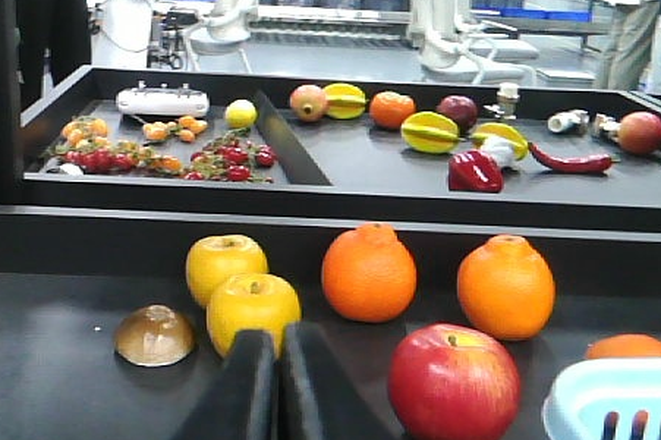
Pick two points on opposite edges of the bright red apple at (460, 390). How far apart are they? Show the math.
Real size ≈ 9.1 cm
Endpoints: (388, 372), (517, 404)
Size in pixels = √((517 − 388)² + (404 − 372)²) = 133 px
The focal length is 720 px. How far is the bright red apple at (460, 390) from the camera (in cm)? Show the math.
Depth = focal length × real size ÷ size in pixels = 720 × 9.1 ÷ 133 = 49.3 cm
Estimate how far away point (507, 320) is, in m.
0.672
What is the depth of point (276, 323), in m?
0.602
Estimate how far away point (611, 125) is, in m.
1.370
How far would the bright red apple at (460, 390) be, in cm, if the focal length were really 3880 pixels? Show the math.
Depth = focal length × real size ÷ size in pixels = 3880 × 9.1 ÷ 133 = 265.5 cm
